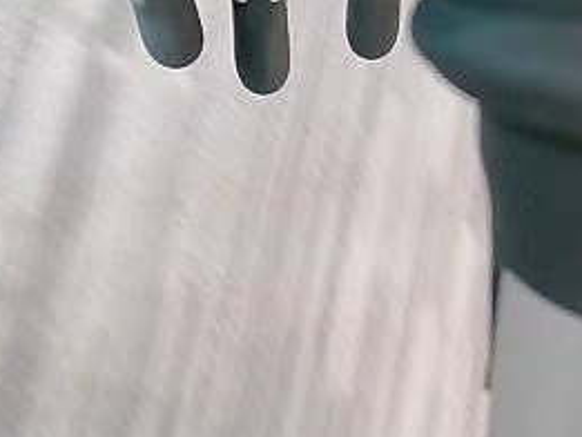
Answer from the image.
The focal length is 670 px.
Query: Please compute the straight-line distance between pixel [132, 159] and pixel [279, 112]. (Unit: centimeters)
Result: 14.6 centimeters
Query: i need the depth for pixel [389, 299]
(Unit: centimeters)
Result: 67.9 centimeters
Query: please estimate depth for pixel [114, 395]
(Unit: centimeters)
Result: 54.6 centimeters
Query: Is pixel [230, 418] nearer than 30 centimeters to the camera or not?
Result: nope
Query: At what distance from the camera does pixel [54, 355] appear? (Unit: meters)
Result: 0.522 meters
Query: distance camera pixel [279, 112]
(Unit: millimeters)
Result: 620 millimeters
